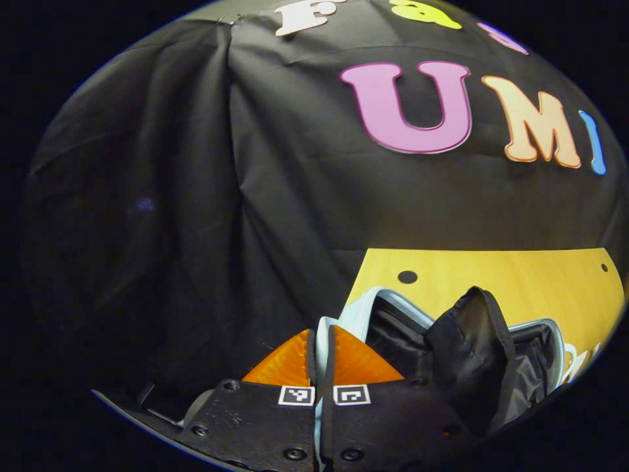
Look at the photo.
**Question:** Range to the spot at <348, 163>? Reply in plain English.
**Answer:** Roughly 544 mm.

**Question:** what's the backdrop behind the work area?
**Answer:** A black cloth with colourful letters on it

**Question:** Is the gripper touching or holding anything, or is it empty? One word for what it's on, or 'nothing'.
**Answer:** Bag

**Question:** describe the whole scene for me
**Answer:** A fisheye view shows a gripper with orange fingertips and black-and-white square markers, closed on the light-blue edge of an open container with a black lining. Behind it is a yellow wood-look surface with dark round holes. A black cloth hangs at the back with large colourful letters on it, including a purple U.

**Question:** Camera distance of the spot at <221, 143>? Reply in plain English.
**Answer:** That's 556 mm.

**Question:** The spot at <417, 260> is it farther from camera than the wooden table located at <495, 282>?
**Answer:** yes

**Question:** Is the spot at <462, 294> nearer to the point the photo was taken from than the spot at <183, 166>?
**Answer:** yes

